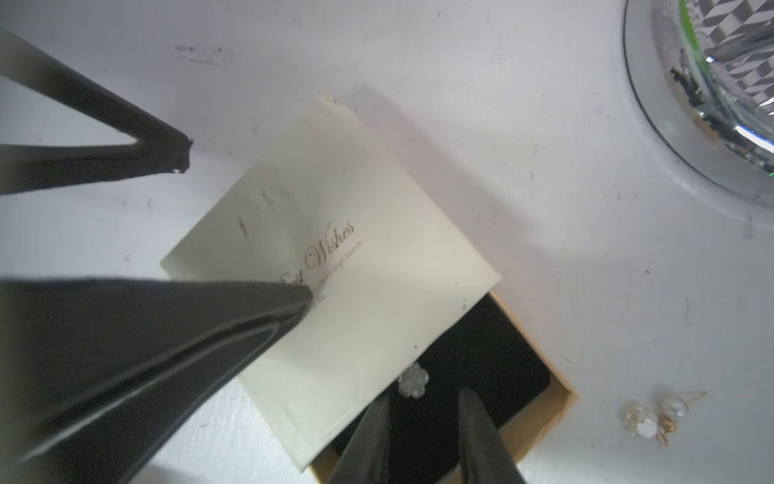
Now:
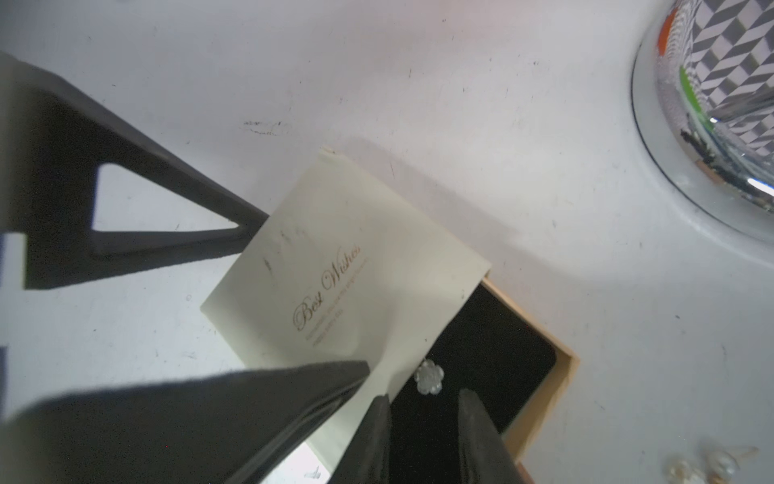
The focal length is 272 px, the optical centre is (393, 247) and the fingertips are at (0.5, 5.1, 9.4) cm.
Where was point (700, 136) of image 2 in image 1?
[691, 76]
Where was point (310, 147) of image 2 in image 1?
[260, 82]
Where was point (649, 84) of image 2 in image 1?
[644, 13]
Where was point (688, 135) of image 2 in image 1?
[679, 74]
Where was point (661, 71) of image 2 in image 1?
[658, 1]
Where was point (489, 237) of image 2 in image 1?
[464, 191]
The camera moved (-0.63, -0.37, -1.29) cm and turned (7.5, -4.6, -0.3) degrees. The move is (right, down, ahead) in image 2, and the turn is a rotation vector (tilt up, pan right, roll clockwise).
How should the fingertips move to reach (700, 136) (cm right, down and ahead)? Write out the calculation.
Match in image 1: (691, 76)
Lens distortion: small
Corrected for the turn = (691, 76) rotated by (-7.5, 4.6, 0.3) degrees = (719, 111)
Disparity in y = 111 - 136 = -25 px
Pixels from centre = 111 - 247 = -136 px
Depth = (focal length × move down - pixels from centre × move ahead) / disparity = (272 × (-0.37) - (-136) × (-1.29)) / (-25) = (-100.64 - 175.44) / (-25) = -276.08 / (-25) = 11.0 cm
Right of the camera ≈ 12.4 cm
Down from the camera ≈ -4.2 cm
From the fingertips = (right, down, depth) - fingertips = (12.4, -4.2, 11.0) - (0.5, 5.1, 9.4) = (11.9, -9.3, 1.6) cm
If I closed now, would that point be between the fingertips? no
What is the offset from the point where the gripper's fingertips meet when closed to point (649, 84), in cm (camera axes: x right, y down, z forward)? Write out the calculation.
Match in image 1: (644, 13)
Lens distortion: small, but non-square pixels can throw off triangulation
Depth by eye ≈ 13.5 cm
Right of the camera ≈ 12.7 cm
Down from the camera ≈ -7.6 cm
From the fingertips = (right, down, depth) - fingertips = (12.7, -7.6, 13.5) - (0.5, 5.1, 9.4) = (12.2, -12.7, 4.1) cm
If I closed now, would that point be between the fingertips? no
